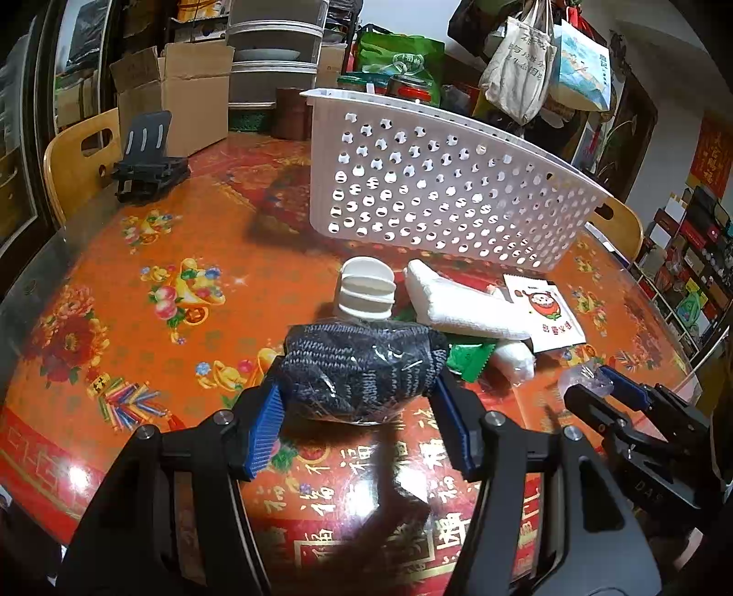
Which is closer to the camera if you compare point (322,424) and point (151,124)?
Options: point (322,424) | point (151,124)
point (322,424)

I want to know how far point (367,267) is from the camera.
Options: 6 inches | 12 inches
6 inches

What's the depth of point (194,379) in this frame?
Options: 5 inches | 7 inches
5 inches

